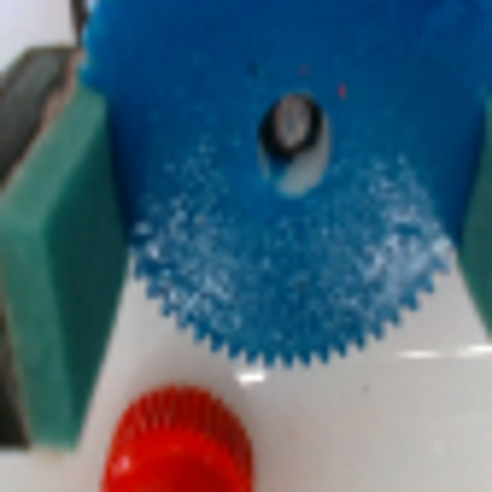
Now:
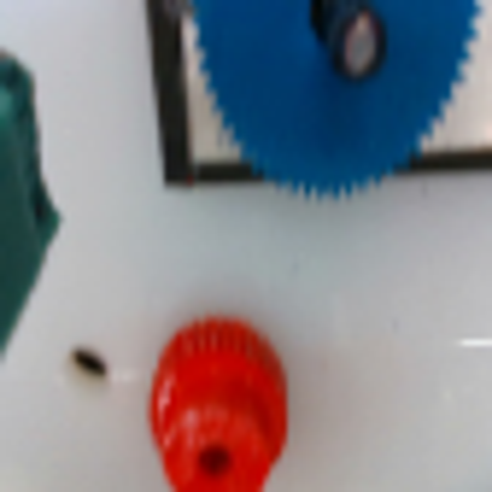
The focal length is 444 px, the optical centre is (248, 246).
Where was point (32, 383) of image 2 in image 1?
out of view
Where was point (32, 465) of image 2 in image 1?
out of view
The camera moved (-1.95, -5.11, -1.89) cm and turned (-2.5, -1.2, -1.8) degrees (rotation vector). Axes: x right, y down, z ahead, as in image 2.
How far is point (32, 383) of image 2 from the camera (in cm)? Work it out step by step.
Same point in image 1: out of view, so can't triangulate
Depth ≈ 37.9 cm
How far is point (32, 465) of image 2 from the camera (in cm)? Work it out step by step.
Same point in image 1: out of view, so can't triangulate
Depth ≈ 40.6 cm
